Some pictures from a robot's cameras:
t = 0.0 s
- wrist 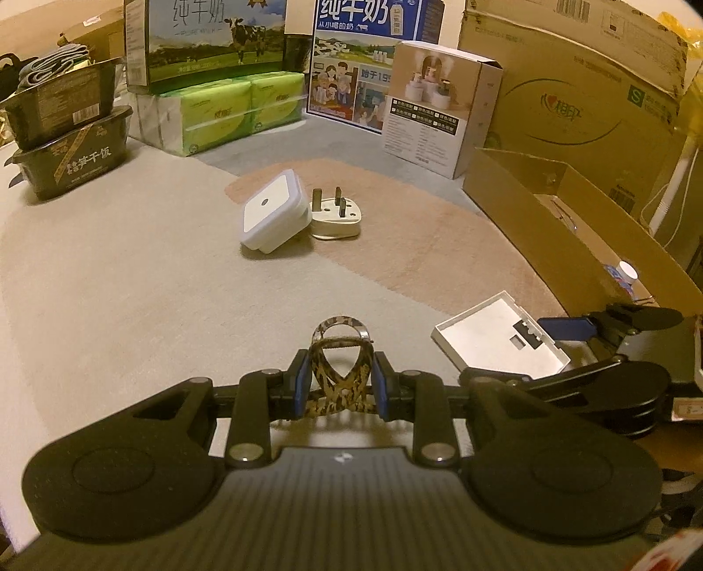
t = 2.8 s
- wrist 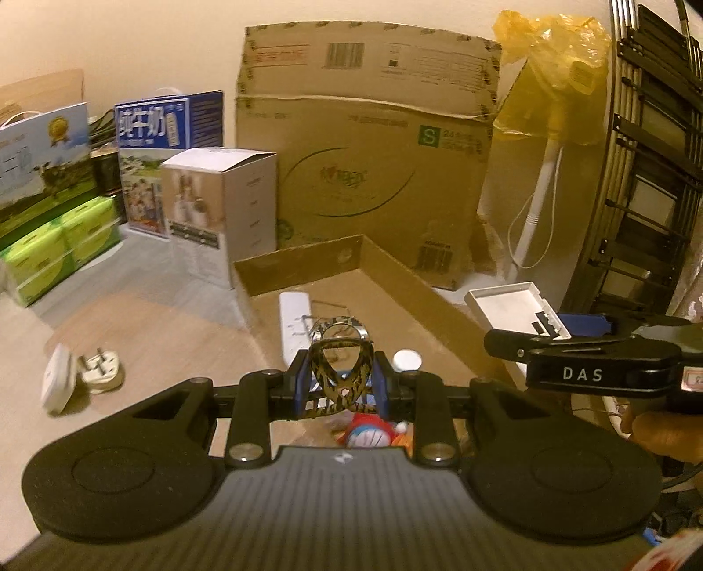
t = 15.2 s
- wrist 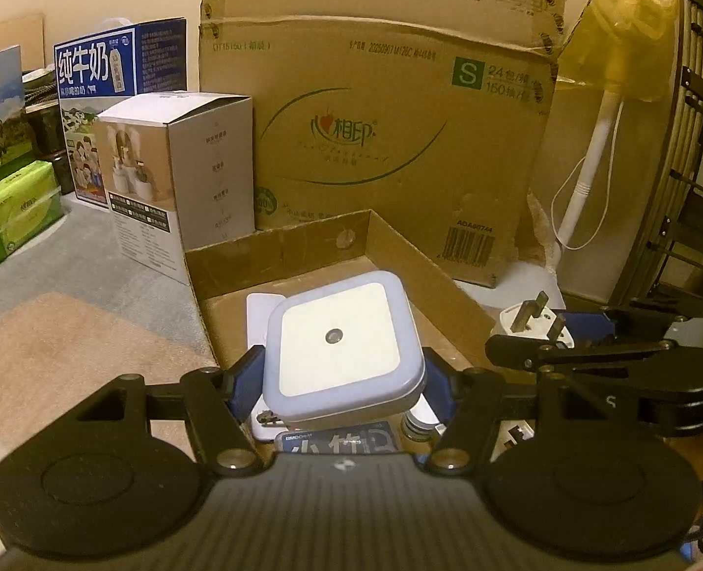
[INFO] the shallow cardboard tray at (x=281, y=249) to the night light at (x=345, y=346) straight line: 25.1 centimeters
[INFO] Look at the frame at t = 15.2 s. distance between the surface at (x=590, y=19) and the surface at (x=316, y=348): 74.7 centimeters
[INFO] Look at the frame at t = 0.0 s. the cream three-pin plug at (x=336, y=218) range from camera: 29.4 centimeters
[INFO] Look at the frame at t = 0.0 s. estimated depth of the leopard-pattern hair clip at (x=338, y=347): 14.9 centimeters
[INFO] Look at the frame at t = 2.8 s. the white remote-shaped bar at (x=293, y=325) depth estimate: 38.8 centimeters
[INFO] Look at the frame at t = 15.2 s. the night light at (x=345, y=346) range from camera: 13.3 centimeters
